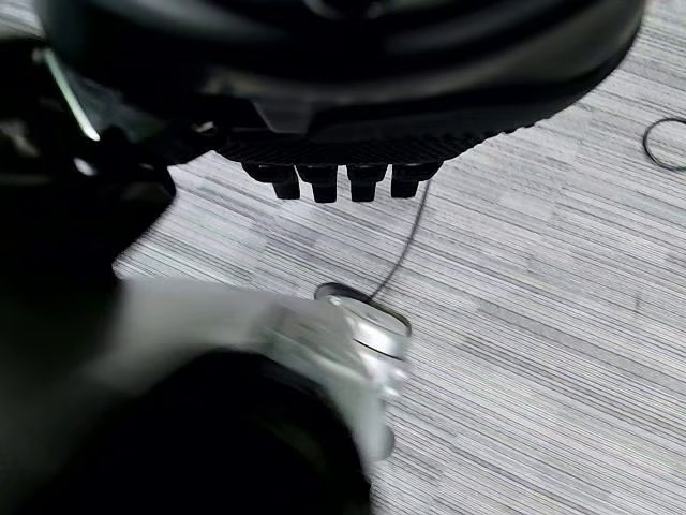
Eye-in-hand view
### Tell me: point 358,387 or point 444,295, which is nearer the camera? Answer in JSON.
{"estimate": "point 358,387"}

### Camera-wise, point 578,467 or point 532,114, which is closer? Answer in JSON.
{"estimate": "point 532,114"}

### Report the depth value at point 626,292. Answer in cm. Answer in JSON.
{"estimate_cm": 55.7}

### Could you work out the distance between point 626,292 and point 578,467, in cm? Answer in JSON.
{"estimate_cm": 31.5}

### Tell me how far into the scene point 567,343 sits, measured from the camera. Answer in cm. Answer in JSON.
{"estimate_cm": 56.9}

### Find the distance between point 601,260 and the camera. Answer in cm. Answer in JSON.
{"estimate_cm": 56.4}

